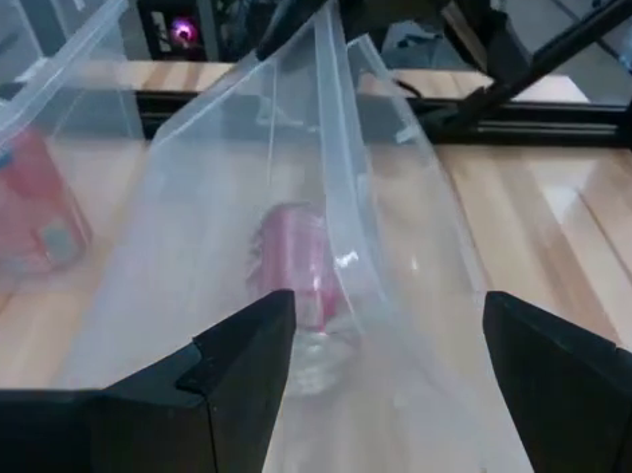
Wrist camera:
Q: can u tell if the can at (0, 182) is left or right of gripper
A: Hmm, left.
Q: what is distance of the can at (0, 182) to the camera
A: The depth is 0.274 m.
